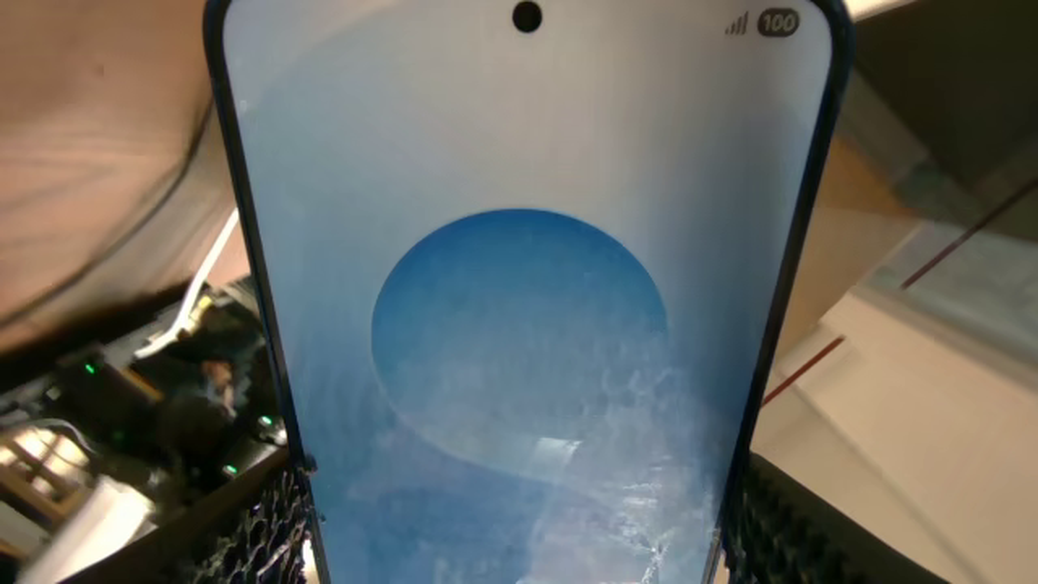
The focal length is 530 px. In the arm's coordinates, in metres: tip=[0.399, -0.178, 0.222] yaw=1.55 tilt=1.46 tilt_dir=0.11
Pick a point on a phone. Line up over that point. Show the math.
Phone: at (527, 167)
Spot straight below the gripper: (517, 479)
Offset right in the picture: about 0.043 m
Offset up in the picture: about 0.010 m
Picture right, in the arm's axes = (cos(yaw), sin(yaw)) = (cos(1.55), sin(1.55)) = (0.021, 1.000)
Picture up, in the arm's axes = (-sin(yaw), cos(yaw)) = (-1.000, 0.021)
Move = offset right * picture right + offset up * picture up = 0.043 * (0.021, 1.000) + 0.010 * (-1.000, 0.021) = (-0.009, 0.043) m
Goal = tip + move = (0.399, -0.178) + (-0.009, 0.043) = (0.390, -0.135) m
Distance to move = sqrt((-0.009)^2 + 0.043^2) = 0.044 m
Lined up before moving (within 0.02 m)? 0.044 >= 0.02, so no
